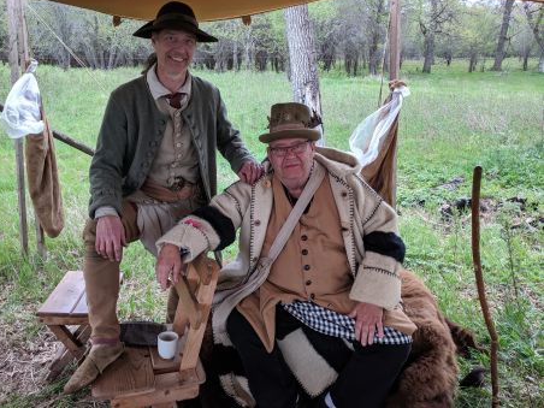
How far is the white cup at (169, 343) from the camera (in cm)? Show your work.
Opposite edges: (168, 330), (168, 359)
Actual size ≈ 14.3 cm
Size in pixels = 359 - 330 = 29 px
Focal length ≈ 500 px
Depth = focal length · actual size / size in pixels = 500 · 14.3 / 29 = 246.6 cm
